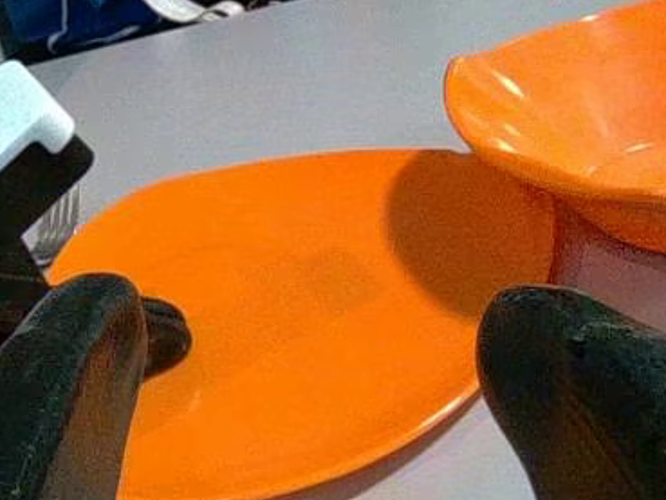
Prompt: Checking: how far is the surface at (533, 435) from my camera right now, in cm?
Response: 9.1 centimeters

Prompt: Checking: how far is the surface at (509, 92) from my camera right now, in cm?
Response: 33.6 centimeters

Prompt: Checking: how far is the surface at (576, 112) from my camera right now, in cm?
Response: 34.6 centimeters

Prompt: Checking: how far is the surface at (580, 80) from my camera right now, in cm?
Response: 34.9 centimeters

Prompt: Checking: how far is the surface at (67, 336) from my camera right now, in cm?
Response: 7.5 centimeters

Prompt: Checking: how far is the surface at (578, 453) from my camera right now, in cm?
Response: 7.9 centimeters

